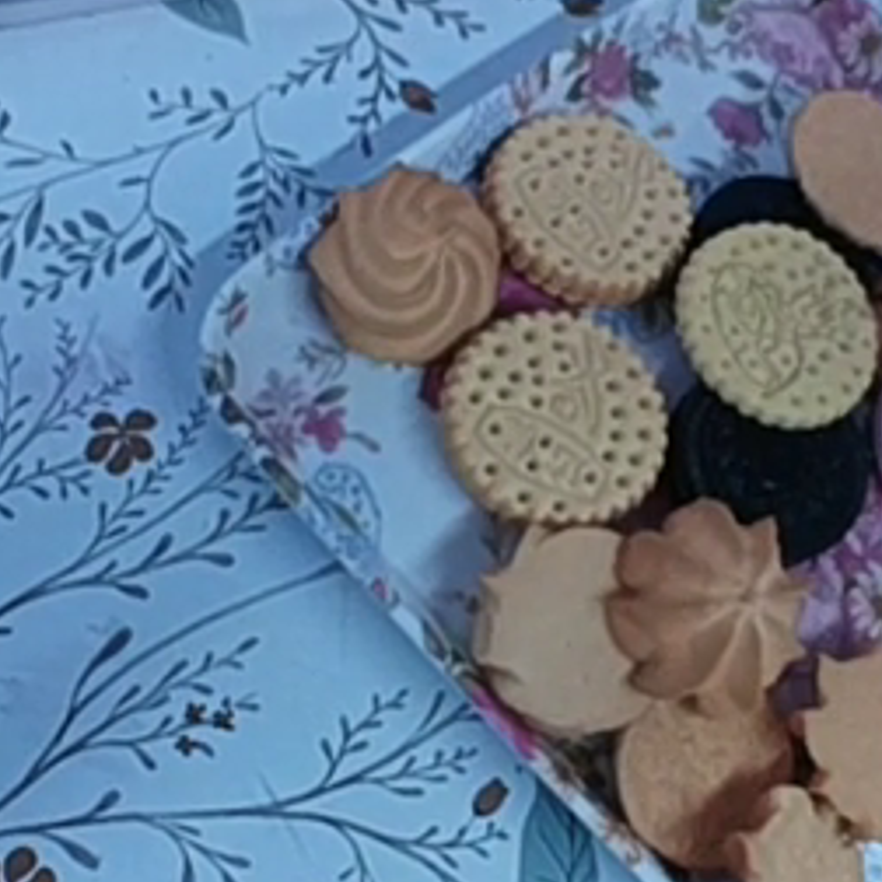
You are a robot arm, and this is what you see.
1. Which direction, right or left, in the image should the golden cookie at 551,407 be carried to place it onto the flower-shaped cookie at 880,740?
Right
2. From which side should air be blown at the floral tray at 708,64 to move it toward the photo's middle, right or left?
Right
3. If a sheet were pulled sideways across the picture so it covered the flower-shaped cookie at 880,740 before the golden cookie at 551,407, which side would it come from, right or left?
Right
